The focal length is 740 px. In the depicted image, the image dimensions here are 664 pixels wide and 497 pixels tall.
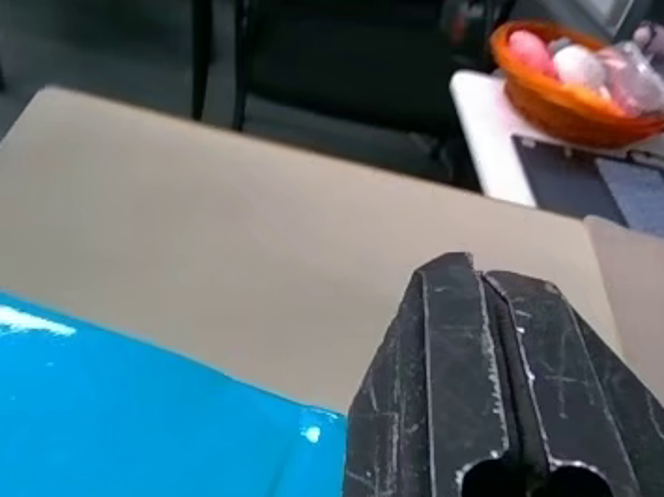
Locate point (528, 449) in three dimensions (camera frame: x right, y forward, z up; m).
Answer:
(0.017, 0.062, -0.017)

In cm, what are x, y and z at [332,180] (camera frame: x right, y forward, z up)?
(0.2, 51.0, 4.6)

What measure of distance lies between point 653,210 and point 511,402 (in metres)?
0.89

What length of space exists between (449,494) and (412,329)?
0.84 inches

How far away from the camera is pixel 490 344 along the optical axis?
0.233 ft

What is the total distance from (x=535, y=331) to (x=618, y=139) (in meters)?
0.94

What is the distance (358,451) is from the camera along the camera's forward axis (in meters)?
0.07

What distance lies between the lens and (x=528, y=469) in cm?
6.2

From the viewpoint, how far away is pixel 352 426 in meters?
0.07

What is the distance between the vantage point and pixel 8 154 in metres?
0.46

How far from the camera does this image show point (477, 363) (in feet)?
0.23

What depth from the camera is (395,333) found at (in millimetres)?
78

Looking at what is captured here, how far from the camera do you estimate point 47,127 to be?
485mm

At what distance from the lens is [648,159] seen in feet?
3.15

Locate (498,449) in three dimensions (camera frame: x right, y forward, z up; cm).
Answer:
(1.4, 6.0, -1.7)

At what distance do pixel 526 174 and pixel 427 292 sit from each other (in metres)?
0.83
